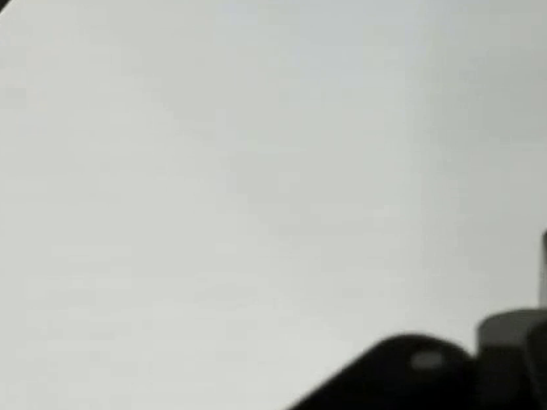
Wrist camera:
Operator: Let me know the depth of the spot at x=55, y=175. In cm, please.
Robot: About 42.9 centimetres.
Operator: How far apart are the spot at x=92, y=25 and the spot at x=513, y=193 in real space, point to point? In cm, please.
Robot: About 18.1 centimetres.
Operator: Is it the spot at x=192, y=405 or the spot at x=513, y=193 that's closer to the camera?
Robot: The spot at x=513, y=193.
Operator: Can you tell if the spot at x=466, y=9 is closer to the camera than the spot at x=100, y=185? Return a boolean.
Robot: True
Operator: Give me the range from the camera to the spot at x=25, y=191. In cm, please.
Robot: About 43.9 centimetres.
Operator: Estimate the distance between the camera and the spot at x=92, y=25. In cm, please.
Robot: About 39.9 centimetres.
